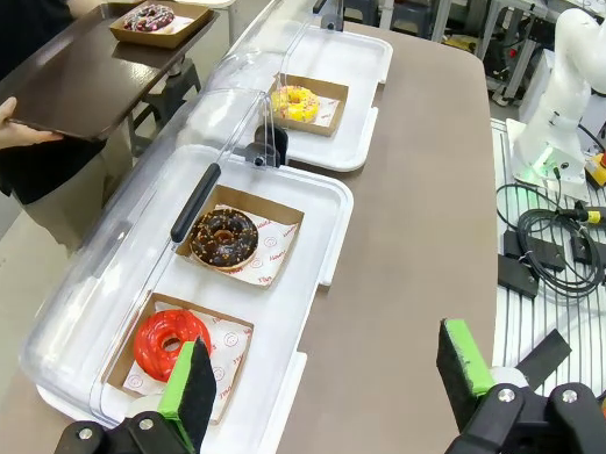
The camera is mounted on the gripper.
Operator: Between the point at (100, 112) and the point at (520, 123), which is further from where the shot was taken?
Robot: the point at (520, 123)
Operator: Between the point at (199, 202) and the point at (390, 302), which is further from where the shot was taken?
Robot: the point at (390, 302)
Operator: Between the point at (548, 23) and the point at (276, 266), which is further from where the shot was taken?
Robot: the point at (548, 23)
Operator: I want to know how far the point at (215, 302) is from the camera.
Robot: roughly 528 millimetres
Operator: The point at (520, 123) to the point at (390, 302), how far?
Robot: roughly 783 millimetres
